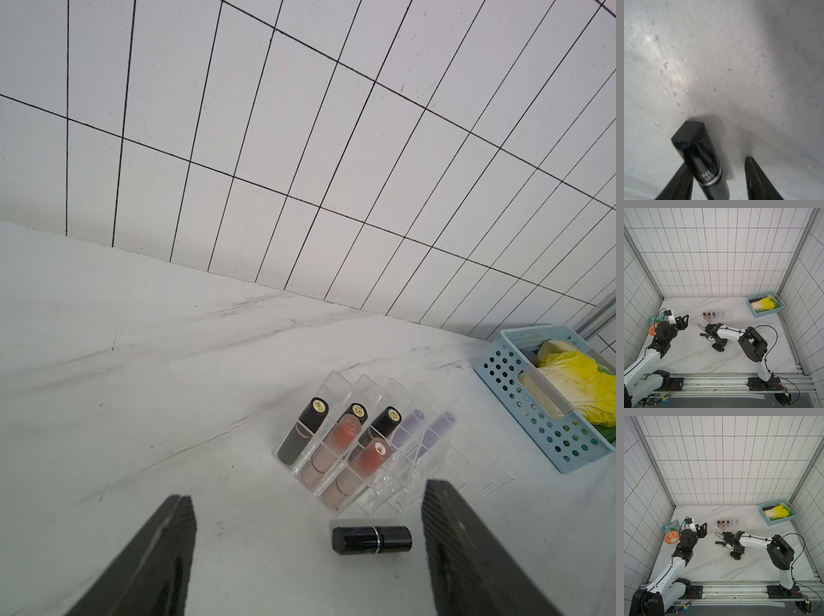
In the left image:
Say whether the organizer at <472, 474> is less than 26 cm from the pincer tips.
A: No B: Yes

A

